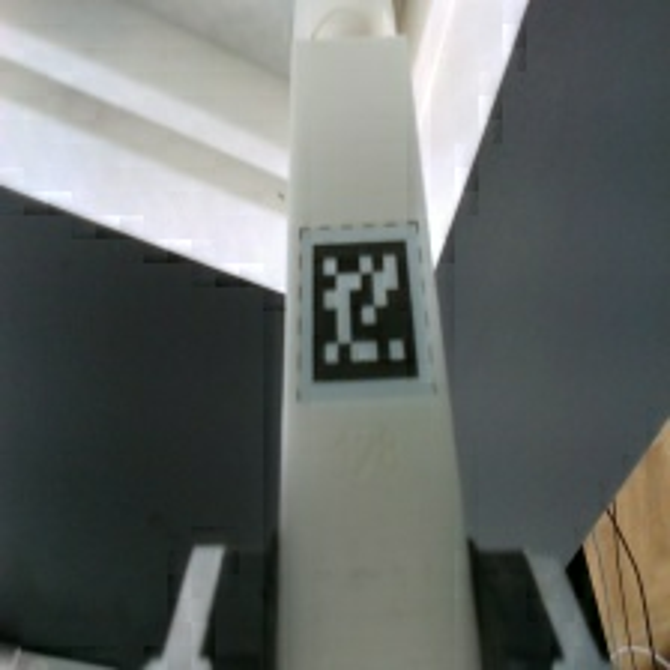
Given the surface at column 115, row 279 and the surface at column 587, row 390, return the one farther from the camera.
The surface at column 587, row 390, it's more distant.

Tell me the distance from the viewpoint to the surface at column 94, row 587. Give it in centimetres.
The depth is 31.3 cm.

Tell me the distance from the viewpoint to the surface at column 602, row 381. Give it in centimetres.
24.4 cm.

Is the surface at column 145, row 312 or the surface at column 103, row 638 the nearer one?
The surface at column 145, row 312 is closest.

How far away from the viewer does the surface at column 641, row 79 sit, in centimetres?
Maybe 17.9 cm.

